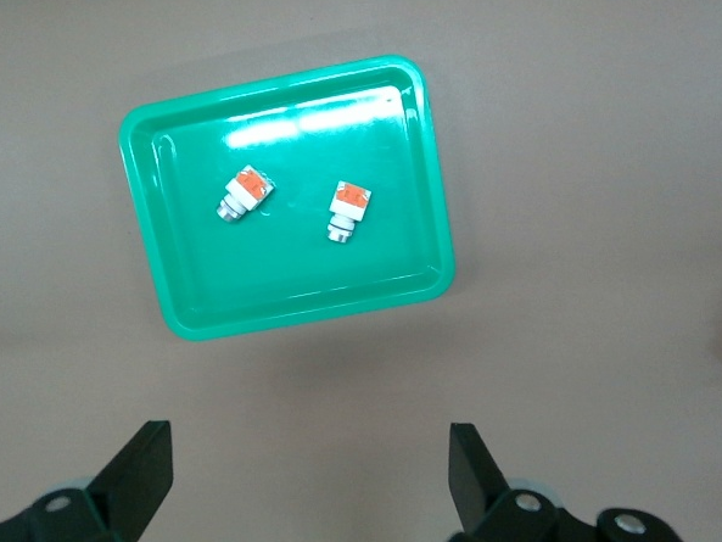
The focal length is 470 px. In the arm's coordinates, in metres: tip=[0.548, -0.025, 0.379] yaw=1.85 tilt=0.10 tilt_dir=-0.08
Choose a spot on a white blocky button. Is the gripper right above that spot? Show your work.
White blocky button: at (250, 188)
Spot straight below the gripper: (344, 249)
Gap right in the image: about -0.096 m
Gap up in the image: about 0.073 m
Image right, in the arm's axes = (cos(yaw), sin(yaw)) = (cos(1.85), sin(1.85)) = (-0.276, 0.961)
Image up, in the arm's axes = (-sin(yaw), cos(yaw)) = (-0.961, -0.276)
Move = gap right * image right + gap up * image up = -0.096 * (-0.276, 0.961) + 0.073 * (-0.961, -0.276) = (-0.044, -0.112) m
New position = tip + move = (0.548, -0.025) + (-0.044, -0.112) = (0.504, -0.137) m
Distance to move = sqrt((-0.044)^2 + (-0.112)^2) = 0.120 m
Lined up (within 0.02 m)? 0.120 >= 0.02, so no
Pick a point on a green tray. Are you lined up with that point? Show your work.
Green tray: at (318, 128)
Spot straight below the gripper: (344, 249)
Gap right in the image: about -0.027 m
Gap up in the image: about 0.136 m
Image right, in the arm's axes = (cos(yaw), sin(yaw)) = (cos(1.85), sin(1.85)) = (-0.276, 0.961)
Image up, in the arm's axes = (-sin(yaw), cos(yaw)) = (-0.961, -0.276)
Move = gap right * image right + gap up * image up = -0.027 * (-0.276, 0.961) + 0.136 * (-0.961, -0.276) = (-0.123, -0.063) m
New position = tip + move = (0.548, -0.025) + (-0.123, -0.063) = (0.425, -0.088) m
Distance to move = sqrt((-0.123)^2 + (-0.063)^2) = 0.138 m
Lined up (within 0.02 m)? 0.138 >= 0.02, so no
